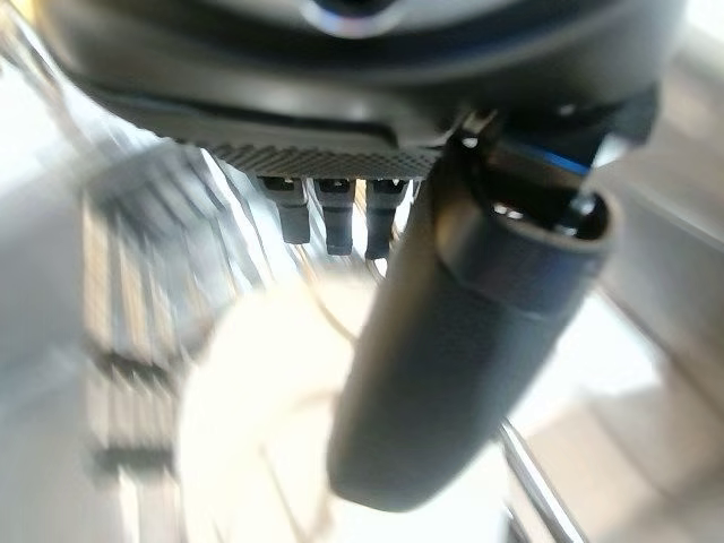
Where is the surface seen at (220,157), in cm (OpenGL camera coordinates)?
(-3.1, 2.5, -6.7)

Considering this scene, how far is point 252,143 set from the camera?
58mm

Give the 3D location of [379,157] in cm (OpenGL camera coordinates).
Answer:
(0.0, 2.3, -6.2)

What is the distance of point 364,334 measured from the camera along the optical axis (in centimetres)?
7.1

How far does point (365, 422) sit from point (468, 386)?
0.026m

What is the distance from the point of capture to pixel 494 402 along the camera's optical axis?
0.064m

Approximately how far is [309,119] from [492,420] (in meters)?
0.062

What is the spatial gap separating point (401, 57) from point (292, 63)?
0.043 ft

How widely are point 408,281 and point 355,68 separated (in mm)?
31

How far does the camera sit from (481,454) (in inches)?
2.98

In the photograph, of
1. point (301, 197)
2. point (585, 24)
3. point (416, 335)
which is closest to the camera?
point (585, 24)

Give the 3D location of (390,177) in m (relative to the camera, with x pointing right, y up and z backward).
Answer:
(0.003, 0.025, -0.078)

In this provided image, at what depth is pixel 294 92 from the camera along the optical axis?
4.4cm

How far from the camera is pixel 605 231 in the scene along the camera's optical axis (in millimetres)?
51

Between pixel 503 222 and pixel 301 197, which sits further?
pixel 301 197

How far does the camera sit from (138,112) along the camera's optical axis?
0.160ft

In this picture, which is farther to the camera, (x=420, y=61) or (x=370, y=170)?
(x=370, y=170)

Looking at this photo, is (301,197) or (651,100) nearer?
(651,100)

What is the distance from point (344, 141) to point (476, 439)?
0.062 m

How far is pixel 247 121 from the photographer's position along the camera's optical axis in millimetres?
50

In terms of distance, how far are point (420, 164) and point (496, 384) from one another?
43 mm

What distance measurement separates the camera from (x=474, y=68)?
0.040 metres

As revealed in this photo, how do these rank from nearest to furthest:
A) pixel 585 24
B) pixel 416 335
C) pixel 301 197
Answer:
pixel 585 24 → pixel 416 335 → pixel 301 197
